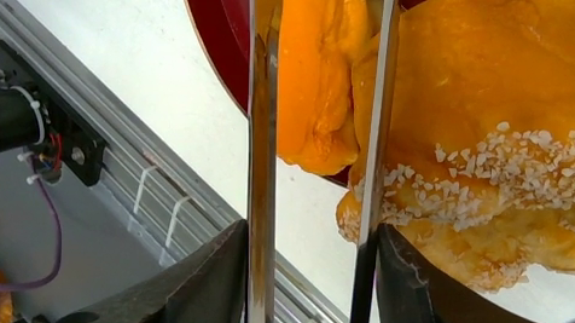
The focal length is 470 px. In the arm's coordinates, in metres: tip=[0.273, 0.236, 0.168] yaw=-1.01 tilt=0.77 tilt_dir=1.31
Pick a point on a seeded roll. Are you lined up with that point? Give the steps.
Seeded roll: pixel (527, 154)
Spot straight below the gripper: (361, 200)
Error right in the image: about 0.056 m
Error up in the image: about 0.029 m
Image right, in the arm's axes = (cos(yaw), sin(yaw)) = (cos(-1.01), sin(-1.01)) = (0.532, -0.847)
Image up, in the arm's axes = (-sin(yaw), cos(yaw)) = (0.847, 0.532)
Move = error right * image right + error up * image up = 0.056 * (0.532, -0.847) + 0.029 * (0.847, 0.532) = (0.054, -0.032) m
Target = tip + move = (0.273, 0.236) + (0.054, -0.032) = (0.327, 0.204) m
Distance to move = sqrt(0.054^2 + (-0.032)^2) = 0.063 m
Lined up (within 0.02 m)? 0.063 >= 0.02, so no
